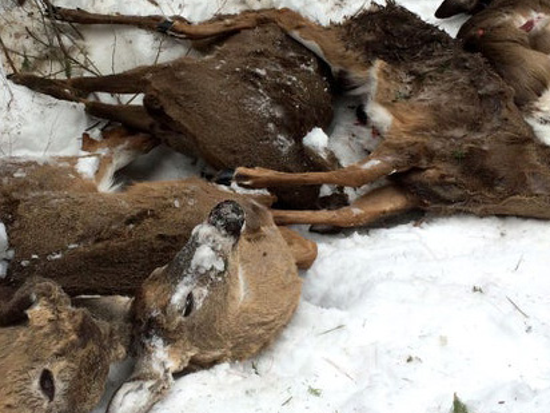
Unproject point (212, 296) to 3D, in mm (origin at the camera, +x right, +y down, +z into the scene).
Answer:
(-319, 458, 3733)

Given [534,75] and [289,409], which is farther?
[534,75]

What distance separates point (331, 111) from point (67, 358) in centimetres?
287

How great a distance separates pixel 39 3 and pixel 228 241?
2919 mm

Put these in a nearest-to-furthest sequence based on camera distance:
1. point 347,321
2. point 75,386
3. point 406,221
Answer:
point 75,386 < point 347,321 < point 406,221

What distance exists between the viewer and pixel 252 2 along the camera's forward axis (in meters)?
5.74

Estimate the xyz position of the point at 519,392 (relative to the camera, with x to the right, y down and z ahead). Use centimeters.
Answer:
(106, 80, 325)

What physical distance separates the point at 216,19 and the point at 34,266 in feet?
8.56

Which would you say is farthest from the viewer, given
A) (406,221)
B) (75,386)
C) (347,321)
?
(406,221)

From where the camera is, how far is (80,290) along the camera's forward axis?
152 inches

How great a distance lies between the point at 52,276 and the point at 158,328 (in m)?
0.66

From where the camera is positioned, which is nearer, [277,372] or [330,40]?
[277,372]

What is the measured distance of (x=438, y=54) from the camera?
17.7 feet

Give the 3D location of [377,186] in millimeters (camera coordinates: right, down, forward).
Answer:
(700, -139, 5067)

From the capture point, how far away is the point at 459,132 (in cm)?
506

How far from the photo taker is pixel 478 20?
5.83 meters

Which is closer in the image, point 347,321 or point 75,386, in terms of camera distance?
point 75,386

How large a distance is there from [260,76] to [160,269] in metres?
1.73

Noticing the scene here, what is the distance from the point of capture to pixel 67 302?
11.0 ft

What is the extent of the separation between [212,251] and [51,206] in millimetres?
1050

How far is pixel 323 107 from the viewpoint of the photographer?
17.1 ft

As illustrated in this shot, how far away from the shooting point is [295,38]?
214 inches

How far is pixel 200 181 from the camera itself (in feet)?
14.9
